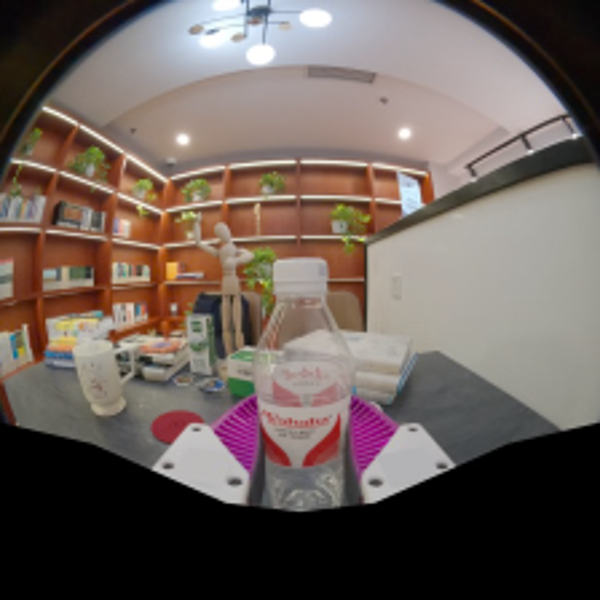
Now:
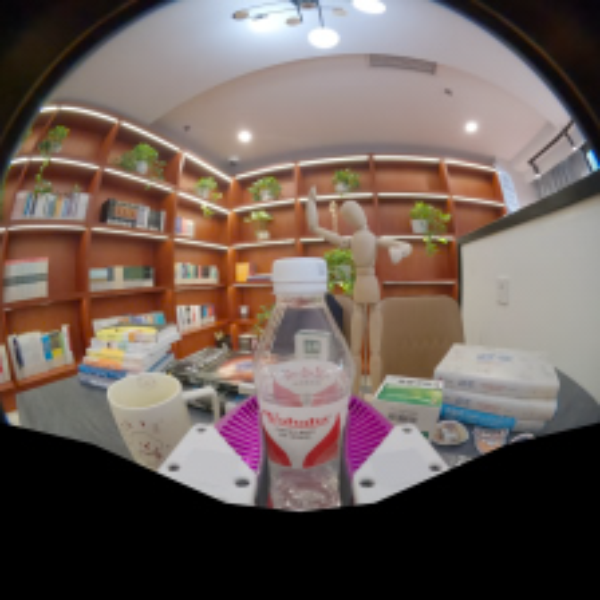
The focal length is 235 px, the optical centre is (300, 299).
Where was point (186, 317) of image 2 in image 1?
[121, 315]
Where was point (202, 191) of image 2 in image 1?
[139, 192]
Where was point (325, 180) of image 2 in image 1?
[252, 183]
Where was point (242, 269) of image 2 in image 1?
[172, 267]
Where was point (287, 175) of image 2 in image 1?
[218, 177]
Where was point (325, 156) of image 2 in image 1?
[255, 160]
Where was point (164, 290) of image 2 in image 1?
[103, 289]
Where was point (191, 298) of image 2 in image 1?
[126, 296]
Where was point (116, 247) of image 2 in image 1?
[63, 248]
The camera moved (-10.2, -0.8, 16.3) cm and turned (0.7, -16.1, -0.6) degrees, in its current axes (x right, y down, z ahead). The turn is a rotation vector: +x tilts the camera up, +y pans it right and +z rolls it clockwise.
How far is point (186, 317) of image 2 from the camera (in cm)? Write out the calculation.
In image 1: (121, 315)
Lens distortion: too large to triangulate
Depth ≈ 203.8 cm
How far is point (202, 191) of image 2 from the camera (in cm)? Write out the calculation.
In image 1: (139, 192)
Lens distortion: too large to triangulate
Depth ≈ 207.6 cm
